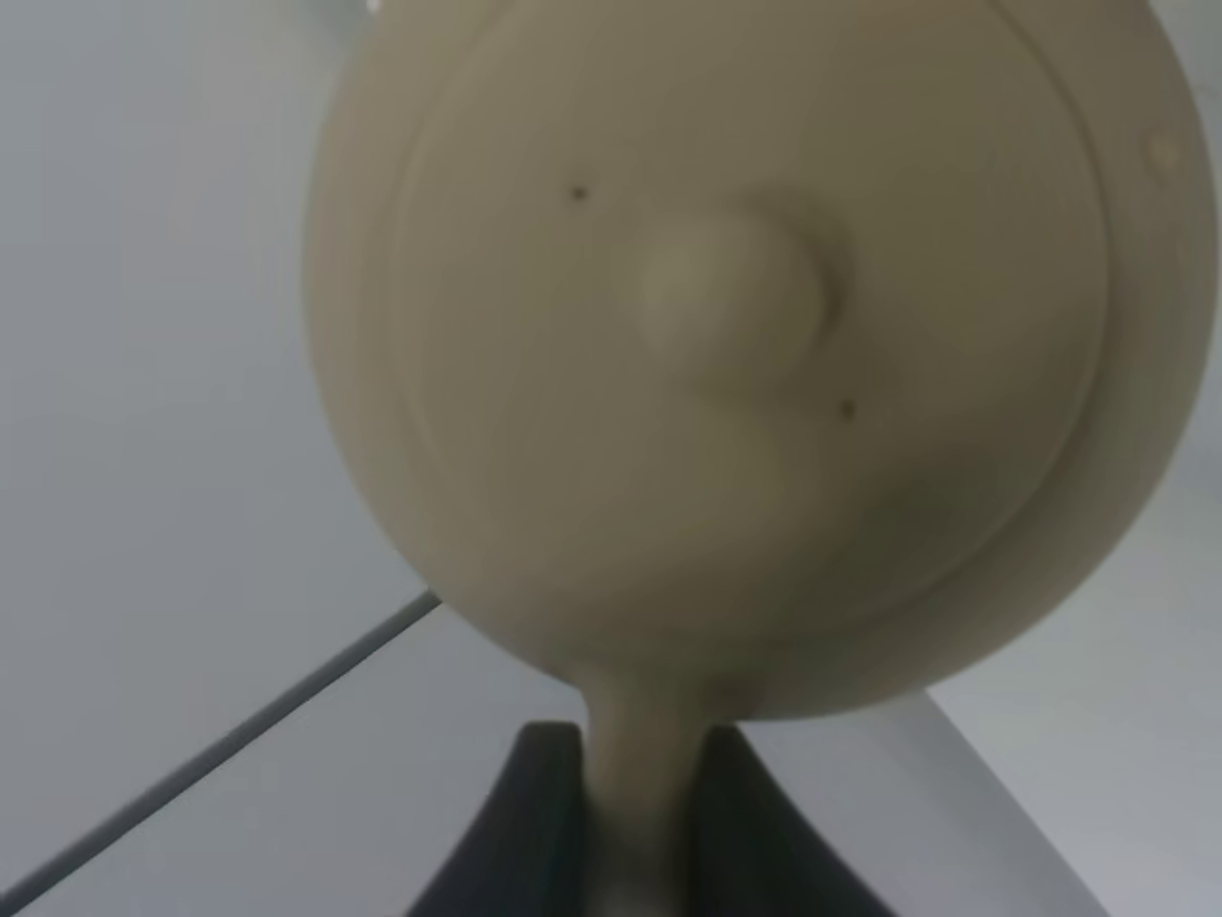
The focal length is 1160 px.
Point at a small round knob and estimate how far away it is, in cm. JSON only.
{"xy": [736, 304], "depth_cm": 8.7}
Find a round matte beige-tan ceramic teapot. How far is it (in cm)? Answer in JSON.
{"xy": [760, 335], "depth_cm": 8.8}
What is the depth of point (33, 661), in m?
0.274
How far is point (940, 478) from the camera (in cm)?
9.3
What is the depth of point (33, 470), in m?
0.267
